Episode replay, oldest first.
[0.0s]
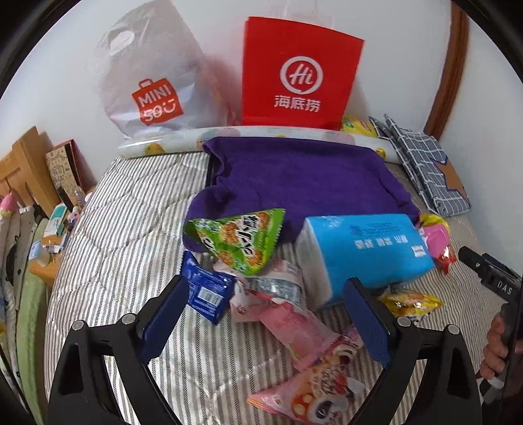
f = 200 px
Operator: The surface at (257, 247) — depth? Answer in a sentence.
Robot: It's roughly 6.7 inches from the lens.
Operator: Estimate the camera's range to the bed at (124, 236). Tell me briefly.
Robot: Looks like 8.9 inches.
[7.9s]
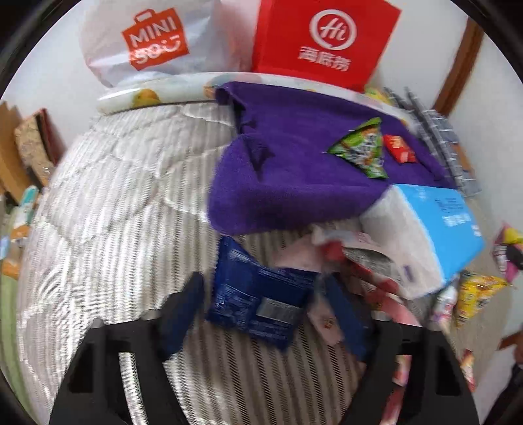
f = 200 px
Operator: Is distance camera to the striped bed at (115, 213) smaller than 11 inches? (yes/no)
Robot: yes
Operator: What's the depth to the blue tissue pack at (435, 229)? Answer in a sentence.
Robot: It's 4.2 inches away.
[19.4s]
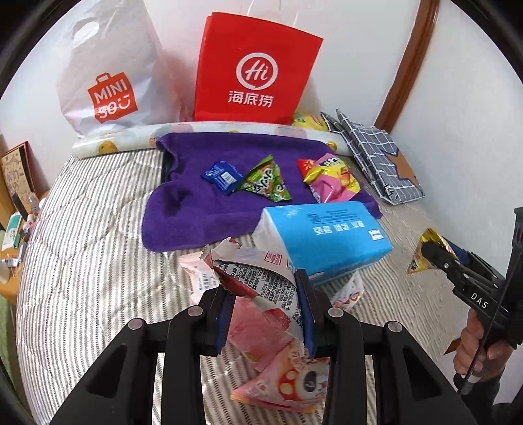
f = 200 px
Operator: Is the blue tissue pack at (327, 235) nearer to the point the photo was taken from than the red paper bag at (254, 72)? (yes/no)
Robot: yes
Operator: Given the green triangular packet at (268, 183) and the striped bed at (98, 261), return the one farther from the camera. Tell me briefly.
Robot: The green triangular packet, by depth.
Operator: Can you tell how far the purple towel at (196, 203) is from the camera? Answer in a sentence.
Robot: It's roughly 10.0 inches from the lens.
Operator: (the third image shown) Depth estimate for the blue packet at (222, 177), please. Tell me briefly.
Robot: 11.0 inches from the camera.
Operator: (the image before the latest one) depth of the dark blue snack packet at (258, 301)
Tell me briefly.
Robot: Estimated at 4.1 inches.
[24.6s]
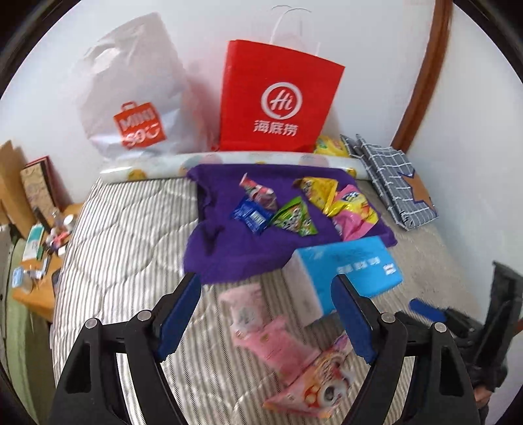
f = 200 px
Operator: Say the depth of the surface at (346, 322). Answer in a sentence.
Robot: Its depth is about 3.3 inches.
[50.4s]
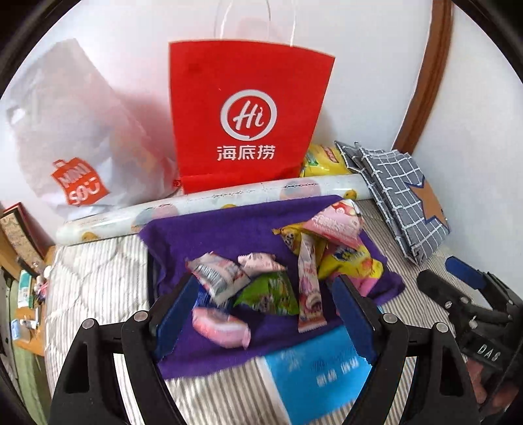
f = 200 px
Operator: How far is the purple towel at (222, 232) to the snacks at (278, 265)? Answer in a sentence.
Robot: They're about 4.4 inches apart.
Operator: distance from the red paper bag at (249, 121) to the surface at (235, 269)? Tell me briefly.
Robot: 8.3 inches
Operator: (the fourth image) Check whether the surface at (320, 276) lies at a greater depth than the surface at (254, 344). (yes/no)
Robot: yes
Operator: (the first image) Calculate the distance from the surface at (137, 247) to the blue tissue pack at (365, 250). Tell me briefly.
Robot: approx 10.3 inches
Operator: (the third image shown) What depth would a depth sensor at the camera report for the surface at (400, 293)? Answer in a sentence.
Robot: Its depth is about 9.6 inches.
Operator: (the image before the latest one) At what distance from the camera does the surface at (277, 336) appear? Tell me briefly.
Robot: About 7.4 inches from the camera.
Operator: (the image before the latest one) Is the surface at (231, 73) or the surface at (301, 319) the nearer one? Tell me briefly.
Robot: Going with the surface at (301, 319).
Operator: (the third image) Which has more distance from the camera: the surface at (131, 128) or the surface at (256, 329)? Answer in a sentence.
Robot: That would be the surface at (131, 128).
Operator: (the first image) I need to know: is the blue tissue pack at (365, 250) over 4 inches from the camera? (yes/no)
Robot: yes
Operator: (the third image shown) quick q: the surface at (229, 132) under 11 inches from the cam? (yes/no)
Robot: no
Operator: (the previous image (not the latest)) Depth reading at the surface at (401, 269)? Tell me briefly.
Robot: Roughly 12.7 inches.
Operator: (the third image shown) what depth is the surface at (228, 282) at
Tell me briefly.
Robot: Close to 3.6 inches.
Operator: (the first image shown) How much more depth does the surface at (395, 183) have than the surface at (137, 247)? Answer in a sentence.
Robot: The surface at (395, 183) is 3.6 inches farther back.
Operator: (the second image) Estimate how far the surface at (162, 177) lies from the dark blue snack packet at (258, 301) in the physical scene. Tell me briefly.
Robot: Best guess: 5.4 inches.
